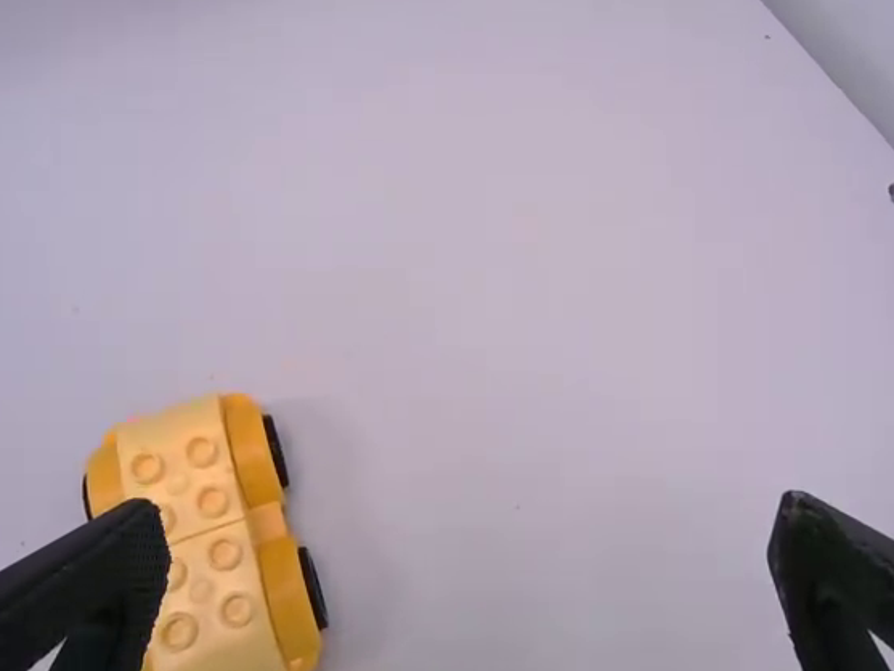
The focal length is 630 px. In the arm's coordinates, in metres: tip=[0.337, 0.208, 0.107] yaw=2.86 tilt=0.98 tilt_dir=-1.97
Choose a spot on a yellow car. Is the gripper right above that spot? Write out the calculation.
Yellow car: at (241, 614)
Spot straight below the gripper: (400, 601)
Gap right in the picture ≈ -0.047 m
Gap up in the picture ≈ -0.006 m
Picture right, in the arm's axes = (cos(yaw), sin(yaw)) = (cos(2.86), sin(2.86)) = (-0.961, 0.278)
Picture up, in the arm's axes = (-sin(yaw), cos(yaw)) = (-0.278, -0.961)
Move = gap right × picture right + gap up × picture up = -0.047 × (-0.961, 0.278) + (-0.006) × (-0.278, -0.961) = (0.047, -0.007) m
Target = tip + move = (0.337, 0.208) + (0.047, -0.007) = (0.384, 0.201) m
Length of the move = √(0.047² + (-0.007)²) = 0.048 m
Lined up (within 0.02 m)? 0.048 ≥ 0.02, so no
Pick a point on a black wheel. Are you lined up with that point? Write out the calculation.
Black wheel: at (270, 422)
Spot straight below the gripper: (400, 601)
Gap right in the picture ≈ -0.049 m
Gap up in the picture ≈ 0.055 m
Picture right, in the arm's axes = (cos(yaw), sin(yaw)) = (cos(2.86), sin(2.86)) = (-0.961, 0.278)
Picture up, in the arm's axes = (-sin(yaw), cos(yaw)) = (-0.278, -0.961)
Move = gap right × picture right + gap up × picture up = -0.049 × (-0.961, 0.278) + 0.055 × (-0.278, -0.961) = (0.032, -0.066) m
Target = tip + move = (0.337, 0.208) + (0.032, -0.066) = (0.369, 0.142) m
Length of the move = √(0.032² + (-0.066)²) = 0.073 m
Lined up (within 0.02 m)? 0.073 ≥ 0.02, so no
